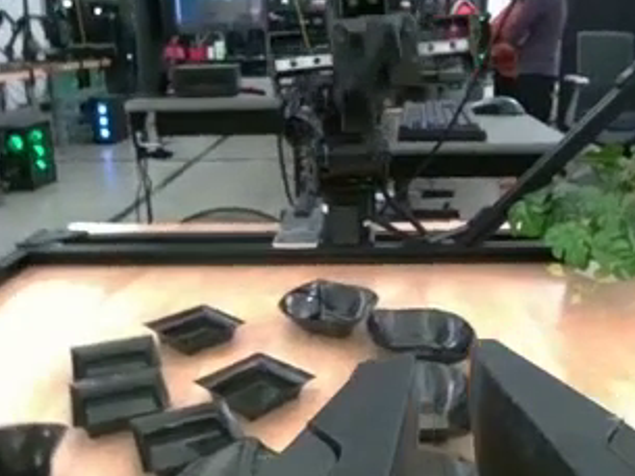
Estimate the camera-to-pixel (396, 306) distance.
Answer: 25.2 in.
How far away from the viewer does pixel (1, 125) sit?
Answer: 196.4 in.
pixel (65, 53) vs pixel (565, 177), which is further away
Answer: Pixel (65, 53).
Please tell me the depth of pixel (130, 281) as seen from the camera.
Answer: 29.0 in.
